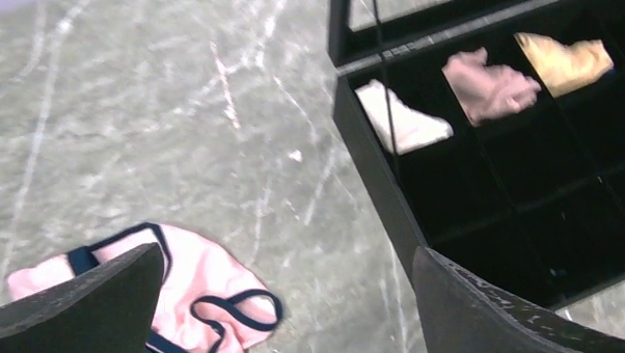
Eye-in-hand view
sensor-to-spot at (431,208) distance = 0.388 m
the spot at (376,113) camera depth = 0.397 m
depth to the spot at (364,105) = 0.393 m
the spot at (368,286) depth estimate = 0.398 m
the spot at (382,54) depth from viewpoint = 0.387 m
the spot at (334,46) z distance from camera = 0.369 m
